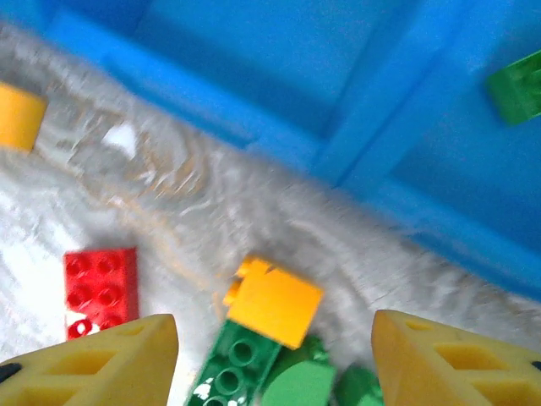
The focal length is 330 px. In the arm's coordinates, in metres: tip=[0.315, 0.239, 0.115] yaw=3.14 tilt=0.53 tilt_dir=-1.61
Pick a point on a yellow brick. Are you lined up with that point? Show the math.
Yellow brick: at (275, 303)
Going straight down, the gripper lands at: (271, 288)
Offset right in the picture ≈ 0.002 m
Offset up in the picture ≈ -0.007 m
Picture right, in the arm's axes = (cos(yaw), sin(yaw)) = (cos(3.14), sin(3.14)) = (-1.000, 0.002)
Picture up, in the arm's axes = (-sin(yaw), cos(yaw)) = (-0.002, -1.000)
Move = offset right · picture right + offset up · picture up = 0.002 · (-1.000, 0.002) + (-0.007) · (-0.002, -1.000) = (-0.002, 0.007) m
New position = tip + move = (0.315, 0.239) + (-0.002, 0.007) = (0.313, 0.246) m
Distance to move = √((-0.002)² + 0.007²) = 0.007 m
Lined up (within 0.02 m)? 0.007 < 0.02, so yes
